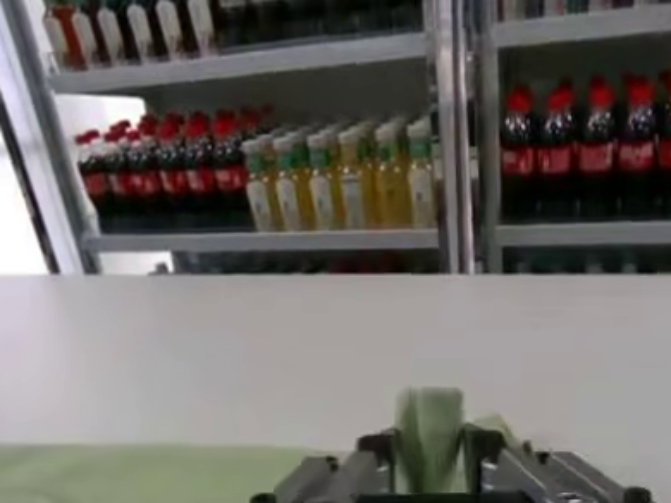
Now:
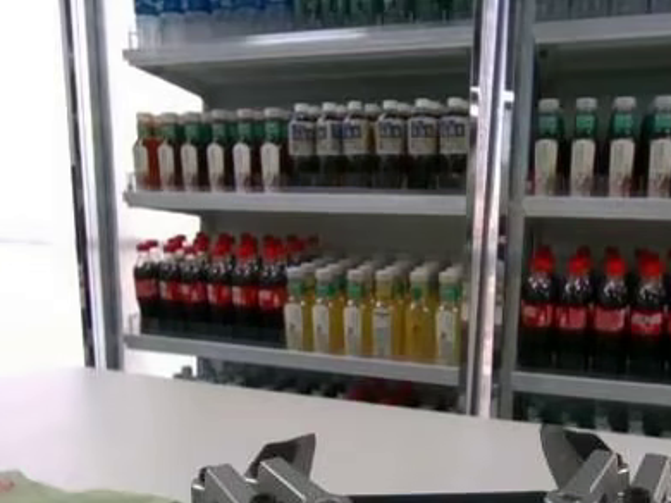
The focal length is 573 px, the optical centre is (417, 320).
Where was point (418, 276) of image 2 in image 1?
[385, 134]
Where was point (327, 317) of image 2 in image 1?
[293, 192]
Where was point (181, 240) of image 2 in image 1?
[124, 126]
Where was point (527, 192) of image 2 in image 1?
[496, 18]
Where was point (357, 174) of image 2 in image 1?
[301, 22]
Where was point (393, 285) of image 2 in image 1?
[358, 147]
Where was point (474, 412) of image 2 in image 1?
[461, 272]
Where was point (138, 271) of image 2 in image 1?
[83, 167]
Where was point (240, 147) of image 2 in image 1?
[163, 4]
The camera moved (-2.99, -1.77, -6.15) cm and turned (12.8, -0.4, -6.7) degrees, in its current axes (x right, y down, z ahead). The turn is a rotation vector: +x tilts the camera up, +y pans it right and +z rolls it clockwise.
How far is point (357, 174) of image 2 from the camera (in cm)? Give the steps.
In image 1: (301, 22)
Lens distortion: small
Corrected for the turn = (301, 22) rotated by (-12.8, 0.4, 6.7) degrees = (340, 160)
Shift in x = 340 - 357 = -17 px
Pixels from centre = 340 - 417 = -77 px
Depth = (focal length * move right - pixels from centre * move ahead) / shift = (573 * (-2.99) - (-77) * (-6.15)) / (-17) = (-1713.27 - 473.55) / (-17) = -2186.82 / (-17) = 128.6 cm
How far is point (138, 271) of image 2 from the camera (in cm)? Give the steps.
In image 1: (83, 167)
Lens distortion: small
Corrected for the turn = (83, 167) rotated by (-12.8, 0.4, 6.7) degrees = (113, 263)
Shift in x = 113 - 138 = -25 px
Pixels from centre = 113 - 417 = -304 px
Depth = (focal length * move right - pixels from centre * move ahead) / shift = (573 * (-2.99) - (-304) * (-6.15)) / (-25) = (-1713.27 - 1869.6) / (-25) = -3582.87 / (-25) = 143.3 cm
